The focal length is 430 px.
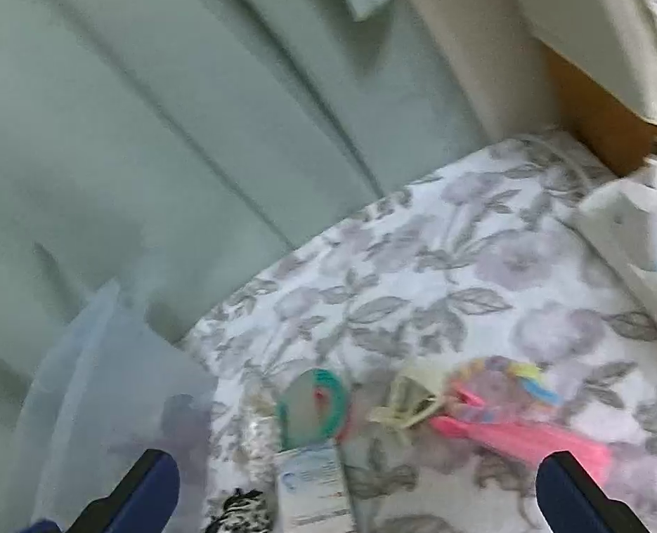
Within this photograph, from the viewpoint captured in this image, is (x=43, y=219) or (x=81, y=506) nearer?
(x=81, y=506)

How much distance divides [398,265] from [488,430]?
0.662 ft

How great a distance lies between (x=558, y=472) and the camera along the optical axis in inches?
3.38

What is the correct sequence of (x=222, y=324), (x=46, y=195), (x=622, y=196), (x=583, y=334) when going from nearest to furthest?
(x=622, y=196) → (x=583, y=334) → (x=46, y=195) → (x=222, y=324)

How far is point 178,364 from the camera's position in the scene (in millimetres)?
430

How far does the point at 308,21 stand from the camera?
0.32 m

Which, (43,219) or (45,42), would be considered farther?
(43,219)

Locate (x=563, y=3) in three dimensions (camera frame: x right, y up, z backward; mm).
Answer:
(145, 177, -212)

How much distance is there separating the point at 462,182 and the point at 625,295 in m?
0.22

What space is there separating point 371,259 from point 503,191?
0.471 ft

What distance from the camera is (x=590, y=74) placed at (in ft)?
0.78

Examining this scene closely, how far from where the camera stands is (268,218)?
0.46 meters

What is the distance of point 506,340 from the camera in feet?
0.88

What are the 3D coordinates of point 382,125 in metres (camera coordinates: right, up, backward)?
(0.050, 0.137, -0.400)

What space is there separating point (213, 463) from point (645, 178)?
0.42 m

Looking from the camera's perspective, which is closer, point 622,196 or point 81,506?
point 622,196

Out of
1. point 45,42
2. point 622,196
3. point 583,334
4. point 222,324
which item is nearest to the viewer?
point 622,196

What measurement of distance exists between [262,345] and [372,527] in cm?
24.7

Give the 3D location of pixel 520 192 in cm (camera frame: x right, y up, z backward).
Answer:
(16.8, 7.0, -35.3)

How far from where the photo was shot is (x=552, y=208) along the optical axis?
317 millimetres

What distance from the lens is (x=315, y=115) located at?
38.8cm

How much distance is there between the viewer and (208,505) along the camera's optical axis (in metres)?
0.35

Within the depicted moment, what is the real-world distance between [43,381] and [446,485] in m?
0.48
